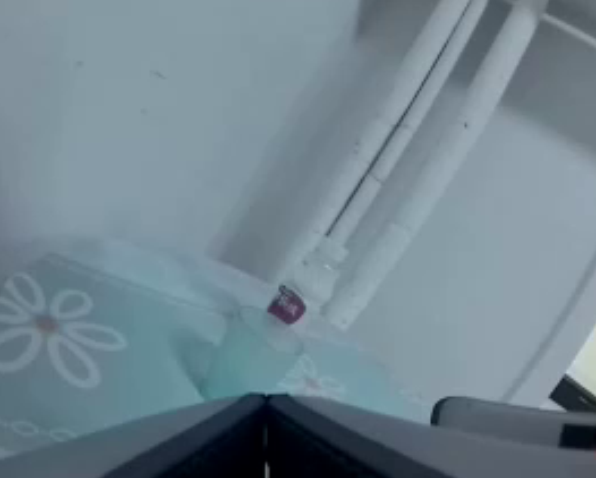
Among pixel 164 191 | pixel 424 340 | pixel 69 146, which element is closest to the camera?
pixel 69 146

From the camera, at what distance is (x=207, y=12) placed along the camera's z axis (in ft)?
1.913

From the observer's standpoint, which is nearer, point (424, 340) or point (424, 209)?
point (424, 209)

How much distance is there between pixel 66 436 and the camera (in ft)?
0.619

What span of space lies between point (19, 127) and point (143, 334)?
37.8 cm

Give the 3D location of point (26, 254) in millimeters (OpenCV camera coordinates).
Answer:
(-508, 32, 524)

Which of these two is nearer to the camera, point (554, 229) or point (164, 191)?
point (164, 191)

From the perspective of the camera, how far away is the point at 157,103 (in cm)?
61.5

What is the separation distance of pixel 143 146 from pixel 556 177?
3.683ft

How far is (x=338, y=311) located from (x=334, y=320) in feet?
0.085

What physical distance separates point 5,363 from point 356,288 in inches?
29.78

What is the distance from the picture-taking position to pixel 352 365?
0.661 m

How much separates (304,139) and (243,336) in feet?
2.956

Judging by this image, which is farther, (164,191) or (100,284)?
(164,191)

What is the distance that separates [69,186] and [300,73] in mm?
725

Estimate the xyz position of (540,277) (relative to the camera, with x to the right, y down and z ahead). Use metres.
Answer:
(0.707, 0.112, 0.905)

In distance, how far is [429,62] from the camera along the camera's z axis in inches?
32.99

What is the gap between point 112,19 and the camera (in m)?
0.440

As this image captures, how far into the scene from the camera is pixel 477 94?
31.48 inches

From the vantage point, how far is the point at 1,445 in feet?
0.484

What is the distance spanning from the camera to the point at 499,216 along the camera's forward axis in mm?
941

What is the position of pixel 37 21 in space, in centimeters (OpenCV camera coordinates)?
(-35.7, -31.0, 34.6)

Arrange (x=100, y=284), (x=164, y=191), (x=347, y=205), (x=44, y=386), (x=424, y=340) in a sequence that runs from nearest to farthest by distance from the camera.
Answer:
1. (x=44, y=386)
2. (x=100, y=284)
3. (x=164, y=191)
4. (x=347, y=205)
5. (x=424, y=340)
